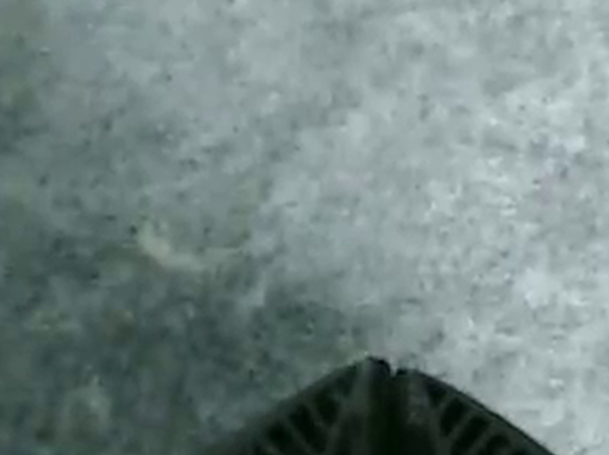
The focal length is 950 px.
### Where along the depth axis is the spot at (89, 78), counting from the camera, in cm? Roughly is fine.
15 centimetres.

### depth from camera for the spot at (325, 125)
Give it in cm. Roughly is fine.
14 centimetres.

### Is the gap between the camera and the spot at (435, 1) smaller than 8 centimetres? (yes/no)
No.

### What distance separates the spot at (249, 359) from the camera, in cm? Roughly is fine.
14 centimetres.

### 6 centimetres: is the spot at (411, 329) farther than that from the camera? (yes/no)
Yes.

